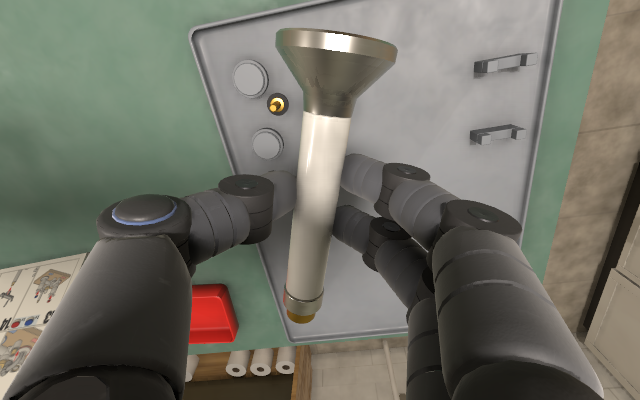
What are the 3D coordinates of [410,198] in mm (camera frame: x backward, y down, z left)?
(-110, -1, -36)

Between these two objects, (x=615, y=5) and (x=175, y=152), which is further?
(x=615, y=5)

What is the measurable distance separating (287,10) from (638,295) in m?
1.74

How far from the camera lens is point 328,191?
5.36 inches

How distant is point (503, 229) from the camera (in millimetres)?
84

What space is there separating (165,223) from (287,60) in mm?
78

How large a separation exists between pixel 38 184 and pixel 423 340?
0.49 metres

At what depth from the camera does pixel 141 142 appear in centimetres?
33.4

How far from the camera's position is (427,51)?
0.916ft

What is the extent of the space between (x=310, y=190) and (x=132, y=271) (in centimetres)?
8.3

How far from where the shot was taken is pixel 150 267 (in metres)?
0.07

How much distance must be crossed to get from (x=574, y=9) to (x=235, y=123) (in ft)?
1.16

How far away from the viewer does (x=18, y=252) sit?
1.354 ft

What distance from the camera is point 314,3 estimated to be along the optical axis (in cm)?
25.7

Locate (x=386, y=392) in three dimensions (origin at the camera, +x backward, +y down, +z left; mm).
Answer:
(-1486, 1028, -355)

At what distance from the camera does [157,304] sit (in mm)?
63

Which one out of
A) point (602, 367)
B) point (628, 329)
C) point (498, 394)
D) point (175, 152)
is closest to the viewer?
point (498, 394)

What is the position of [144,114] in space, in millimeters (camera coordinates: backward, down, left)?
(-319, -98, 201)

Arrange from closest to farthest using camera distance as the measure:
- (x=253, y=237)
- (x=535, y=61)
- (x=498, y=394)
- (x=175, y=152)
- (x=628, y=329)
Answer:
(x=498, y=394)
(x=253, y=237)
(x=535, y=61)
(x=175, y=152)
(x=628, y=329)

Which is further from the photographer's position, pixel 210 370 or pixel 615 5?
pixel 210 370

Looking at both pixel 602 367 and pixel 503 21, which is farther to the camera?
pixel 602 367

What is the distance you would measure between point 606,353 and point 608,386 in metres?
0.15

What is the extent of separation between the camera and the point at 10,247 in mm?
409
